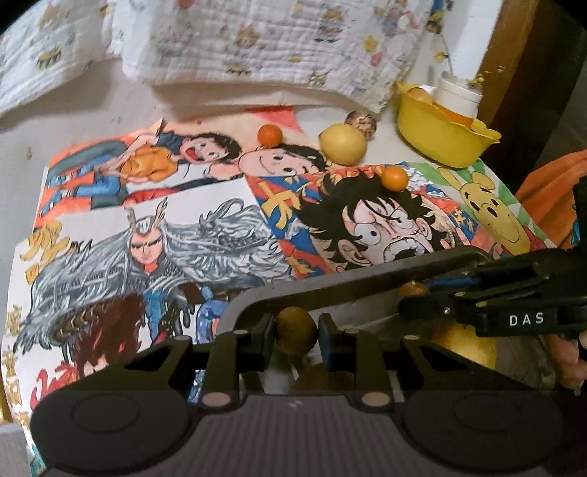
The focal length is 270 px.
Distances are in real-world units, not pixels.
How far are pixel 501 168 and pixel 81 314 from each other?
917 millimetres

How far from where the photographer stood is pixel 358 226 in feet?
0.892

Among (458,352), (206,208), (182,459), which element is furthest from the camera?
(206,208)

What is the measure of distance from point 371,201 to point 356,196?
1.9 cm

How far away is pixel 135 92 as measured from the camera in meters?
0.258

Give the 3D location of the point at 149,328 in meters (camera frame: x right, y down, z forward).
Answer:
(-0.097, 0.049, 0.156)

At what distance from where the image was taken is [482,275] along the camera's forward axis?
0.193 meters

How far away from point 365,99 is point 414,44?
0.481 ft

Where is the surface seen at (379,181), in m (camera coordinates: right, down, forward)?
(0.108, -0.095, 0.335)

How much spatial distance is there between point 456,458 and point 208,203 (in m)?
0.255

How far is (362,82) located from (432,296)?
14.46 inches

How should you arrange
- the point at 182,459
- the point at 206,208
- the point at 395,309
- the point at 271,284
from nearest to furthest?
the point at 182,459
the point at 271,284
the point at 395,309
the point at 206,208

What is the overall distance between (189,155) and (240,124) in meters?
0.100

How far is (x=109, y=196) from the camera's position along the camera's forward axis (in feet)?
0.743

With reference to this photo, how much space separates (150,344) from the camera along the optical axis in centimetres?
15.0

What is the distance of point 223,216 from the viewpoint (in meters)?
0.241

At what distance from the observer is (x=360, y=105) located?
0.430 m

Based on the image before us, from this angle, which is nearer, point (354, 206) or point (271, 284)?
point (271, 284)

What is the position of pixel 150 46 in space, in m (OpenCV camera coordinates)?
(-0.143, -0.204, 0.179)

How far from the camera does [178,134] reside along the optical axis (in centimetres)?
31.9

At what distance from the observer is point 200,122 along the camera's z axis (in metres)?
0.335

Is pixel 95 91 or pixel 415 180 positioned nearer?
pixel 95 91

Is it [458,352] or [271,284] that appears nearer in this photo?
[458,352]
